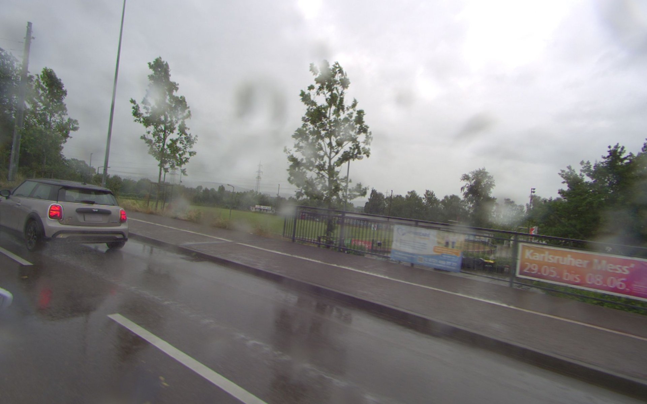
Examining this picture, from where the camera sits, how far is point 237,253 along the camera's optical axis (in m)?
8.87

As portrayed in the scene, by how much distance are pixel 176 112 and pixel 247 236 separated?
984cm

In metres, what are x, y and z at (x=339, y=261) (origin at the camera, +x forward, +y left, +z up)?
(8.99, -0.39, -1.32)

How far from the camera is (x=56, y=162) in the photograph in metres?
36.7

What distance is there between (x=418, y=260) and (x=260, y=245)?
4.77 metres

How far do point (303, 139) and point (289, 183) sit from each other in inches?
70.0

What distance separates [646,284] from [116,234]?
10.7 m

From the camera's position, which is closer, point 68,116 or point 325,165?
point 325,165

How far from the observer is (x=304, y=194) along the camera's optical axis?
11578mm

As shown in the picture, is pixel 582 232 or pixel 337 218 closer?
pixel 337 218

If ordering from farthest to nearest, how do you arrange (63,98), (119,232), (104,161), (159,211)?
(63,98)
(104,161)
(159,211)
(119,232)

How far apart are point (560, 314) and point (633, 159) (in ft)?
88.0

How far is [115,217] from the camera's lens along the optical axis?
6.92 meters

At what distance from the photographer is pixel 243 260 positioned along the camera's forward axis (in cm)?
796

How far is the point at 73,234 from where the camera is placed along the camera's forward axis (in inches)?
246

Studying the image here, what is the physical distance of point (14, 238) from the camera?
716cm

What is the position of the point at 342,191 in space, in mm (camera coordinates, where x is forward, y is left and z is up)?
(12898, -670, 730)

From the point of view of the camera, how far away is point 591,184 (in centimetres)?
2848

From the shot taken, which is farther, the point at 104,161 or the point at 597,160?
the point at 597,160

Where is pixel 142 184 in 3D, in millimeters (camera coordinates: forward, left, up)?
(7391, 4062, 560)

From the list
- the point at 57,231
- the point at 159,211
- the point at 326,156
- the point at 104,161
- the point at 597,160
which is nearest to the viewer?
the point at 57,231

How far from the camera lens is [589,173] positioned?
28.5 metres

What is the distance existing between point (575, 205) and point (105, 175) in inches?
1384
